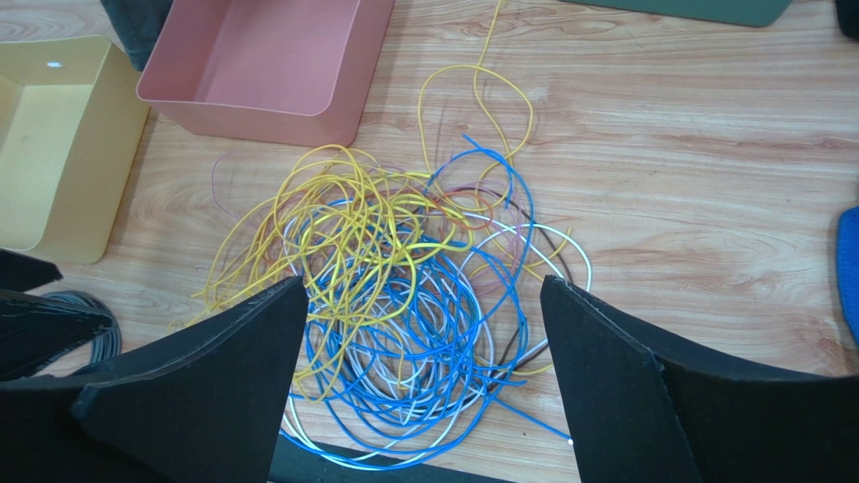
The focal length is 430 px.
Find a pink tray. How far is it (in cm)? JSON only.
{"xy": [258, 74], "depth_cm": 42.0}
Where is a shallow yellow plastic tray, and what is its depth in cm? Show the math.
Location: (76, 145)
Opposite edges: (74, 38), (74, 261)
Size in the image = 261 - 38 = 223 px
Actual size ≈ 20.6 cm
Distance from the camera = focal length * actual size / size in the image = 430 * 20.6 / 223 = 39.7 cm
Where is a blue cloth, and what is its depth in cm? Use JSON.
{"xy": [848, 227], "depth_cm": 28.1}
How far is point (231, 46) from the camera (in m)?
0.436
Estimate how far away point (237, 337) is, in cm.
9.7
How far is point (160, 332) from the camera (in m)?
0.365
